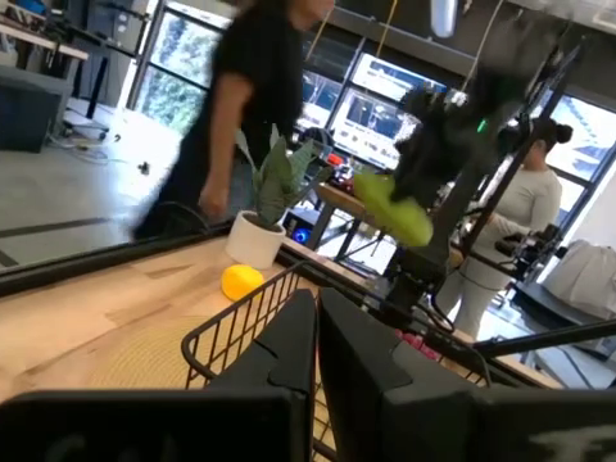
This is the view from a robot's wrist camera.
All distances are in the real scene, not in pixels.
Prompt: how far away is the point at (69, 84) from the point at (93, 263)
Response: Approximately 3.68 m.

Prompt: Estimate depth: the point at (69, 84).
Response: Approximately 3.43 m.

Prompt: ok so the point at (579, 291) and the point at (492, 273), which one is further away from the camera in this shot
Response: The point at (579, 291).

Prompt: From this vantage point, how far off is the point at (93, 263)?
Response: Approximately 0.50 m.

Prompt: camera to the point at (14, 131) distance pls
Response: Approximately 3.00 m.

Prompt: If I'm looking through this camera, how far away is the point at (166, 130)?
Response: Approximately 4.58 m.

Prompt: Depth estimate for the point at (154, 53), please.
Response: Approximately 4.48 m.

